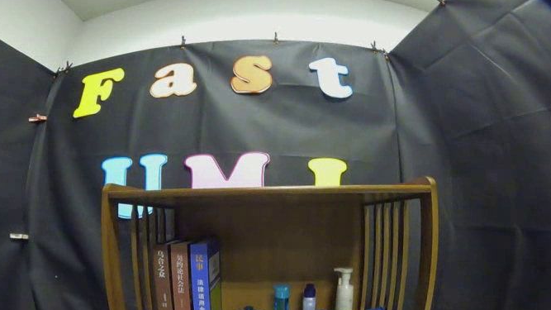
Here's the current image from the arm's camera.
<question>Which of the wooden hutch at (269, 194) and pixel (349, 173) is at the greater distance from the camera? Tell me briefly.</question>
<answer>Pixel (349, 173) is deeper.</answer>
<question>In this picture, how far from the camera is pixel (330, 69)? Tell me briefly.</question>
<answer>Its depth is about 144.2 centimetres.</answer>
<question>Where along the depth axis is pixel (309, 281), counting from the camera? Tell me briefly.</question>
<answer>Its depth is about 65.6 centimetres.</answer>
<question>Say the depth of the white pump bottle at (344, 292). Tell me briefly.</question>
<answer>Around 56.6 centimetres.</answer>
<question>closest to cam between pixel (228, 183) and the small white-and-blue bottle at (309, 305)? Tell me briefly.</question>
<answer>The small white-and-blue bottle at (309, 305) is closer to the camera.</answer>
